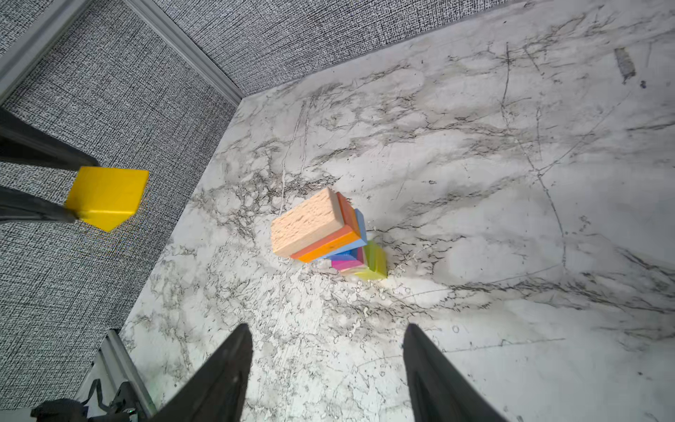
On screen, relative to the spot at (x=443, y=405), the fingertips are higher.
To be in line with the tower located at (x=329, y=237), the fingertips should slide 3 mm to the right.
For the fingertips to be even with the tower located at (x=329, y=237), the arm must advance 89 mm.
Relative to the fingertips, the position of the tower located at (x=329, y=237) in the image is higher.
